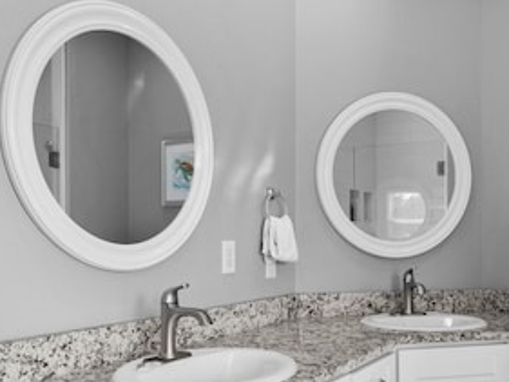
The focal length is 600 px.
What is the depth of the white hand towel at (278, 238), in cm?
228.5
